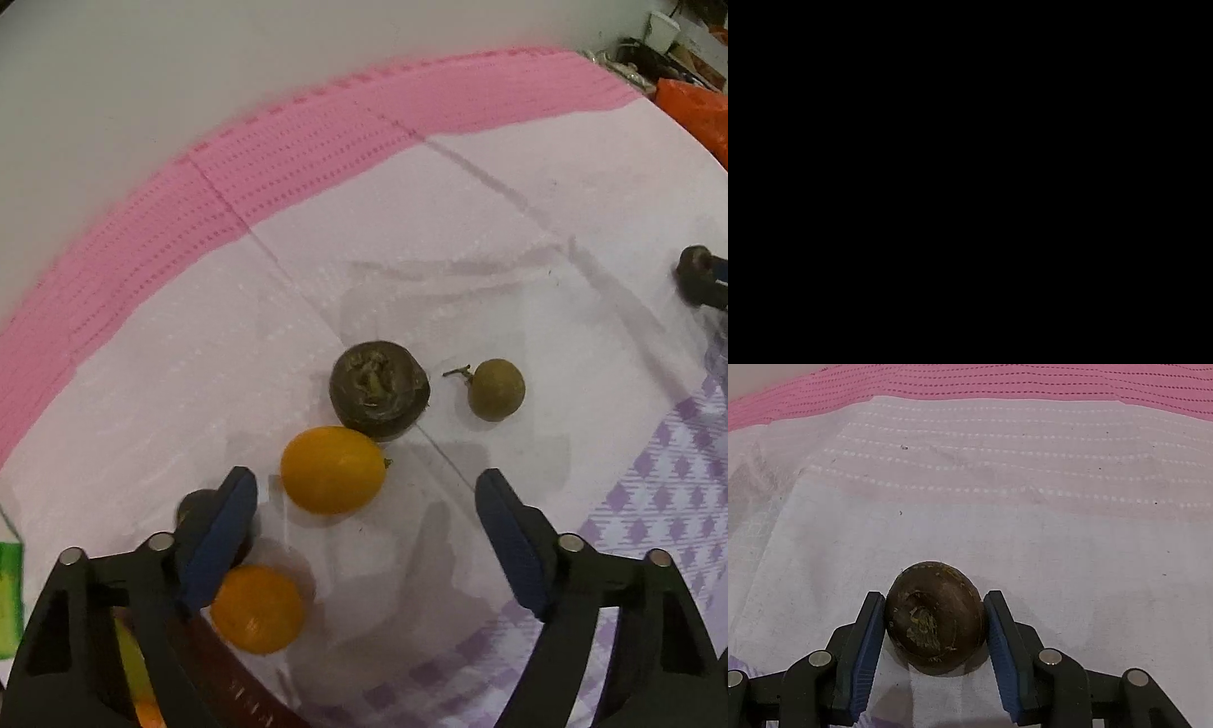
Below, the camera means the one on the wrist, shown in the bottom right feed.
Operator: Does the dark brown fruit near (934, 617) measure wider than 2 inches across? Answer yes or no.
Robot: No
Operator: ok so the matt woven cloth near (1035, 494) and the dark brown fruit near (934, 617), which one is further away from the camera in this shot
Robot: matt woven cloth
